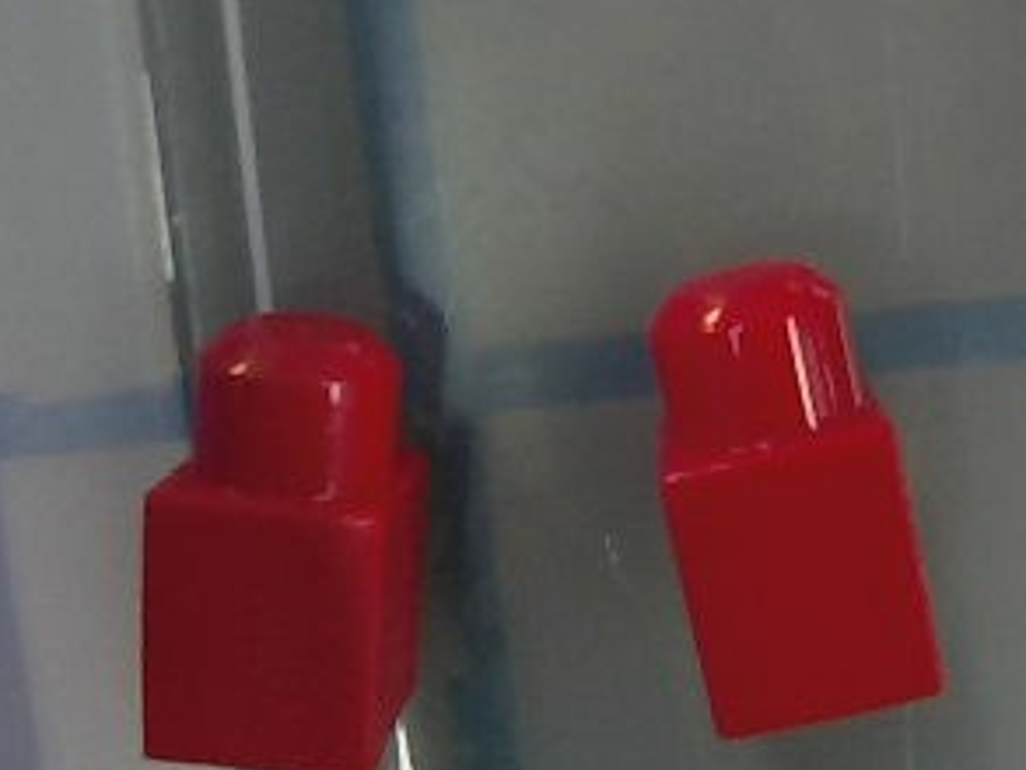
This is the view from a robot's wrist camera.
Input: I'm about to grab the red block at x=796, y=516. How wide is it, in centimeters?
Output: about 3.0cm
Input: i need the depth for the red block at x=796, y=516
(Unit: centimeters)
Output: about 20.4cm
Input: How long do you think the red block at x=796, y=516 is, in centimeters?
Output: about 6.0cm
